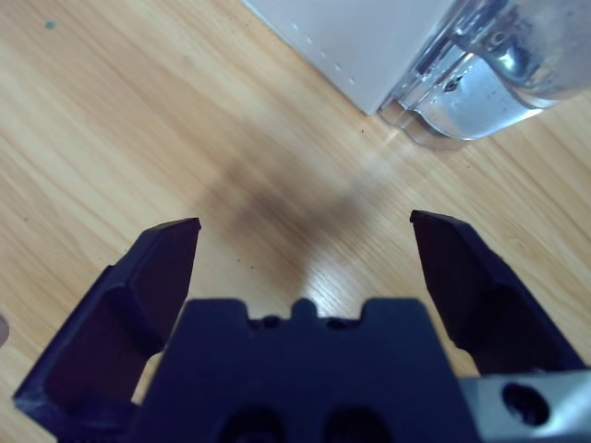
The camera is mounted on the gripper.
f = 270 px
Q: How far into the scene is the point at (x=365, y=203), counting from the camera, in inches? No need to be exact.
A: Depth: 8 in.
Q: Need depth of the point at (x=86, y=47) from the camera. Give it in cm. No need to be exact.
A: Estimated at 18 cm.
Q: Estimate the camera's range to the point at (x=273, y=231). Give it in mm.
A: It's 188 mm away.
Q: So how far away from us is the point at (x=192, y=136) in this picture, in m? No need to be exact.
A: Looks like 0.18 m.
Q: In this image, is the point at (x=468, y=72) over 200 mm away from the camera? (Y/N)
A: N
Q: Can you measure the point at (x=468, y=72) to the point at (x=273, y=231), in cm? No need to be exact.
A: ~14 cm
